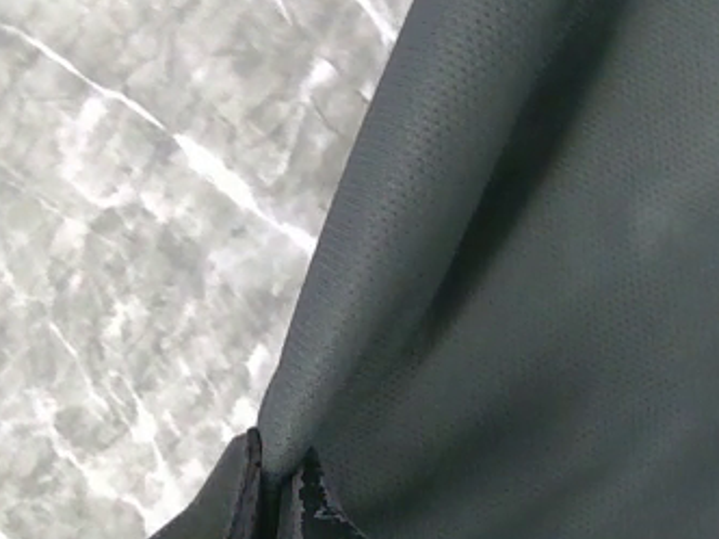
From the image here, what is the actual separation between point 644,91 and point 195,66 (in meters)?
0.122

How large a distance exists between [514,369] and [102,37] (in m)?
0.157

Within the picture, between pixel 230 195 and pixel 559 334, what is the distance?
0.323 ft

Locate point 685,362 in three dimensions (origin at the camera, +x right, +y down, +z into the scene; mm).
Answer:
(74, 21, 194)

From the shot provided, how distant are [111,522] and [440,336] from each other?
0.363 feet

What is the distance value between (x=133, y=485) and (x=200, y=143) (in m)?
0.099

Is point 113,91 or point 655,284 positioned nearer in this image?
point 655,284

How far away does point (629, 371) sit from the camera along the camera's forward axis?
0.195 metres

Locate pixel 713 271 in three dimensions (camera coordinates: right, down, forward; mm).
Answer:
(79, 1, 194)

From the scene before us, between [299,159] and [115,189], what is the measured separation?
2.23 inches

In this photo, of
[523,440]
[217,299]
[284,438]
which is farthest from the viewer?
[217,299]

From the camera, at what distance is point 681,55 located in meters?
0.198

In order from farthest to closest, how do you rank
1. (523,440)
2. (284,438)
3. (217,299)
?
(217,299)
(523,440)
(284,438)

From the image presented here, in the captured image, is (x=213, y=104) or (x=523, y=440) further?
(x=213, y=104)

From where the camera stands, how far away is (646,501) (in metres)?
0.191

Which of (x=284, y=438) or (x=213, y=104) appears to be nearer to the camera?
(x=284, y=438)

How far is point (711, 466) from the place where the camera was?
19.0cm

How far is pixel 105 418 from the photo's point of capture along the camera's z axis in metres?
0.238

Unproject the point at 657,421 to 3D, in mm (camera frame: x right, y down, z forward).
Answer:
(68, 35, 193)

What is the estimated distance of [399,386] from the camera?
197mm

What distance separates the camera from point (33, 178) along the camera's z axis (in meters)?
0.256

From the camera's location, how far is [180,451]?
231 mm

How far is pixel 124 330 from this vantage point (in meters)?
0.241
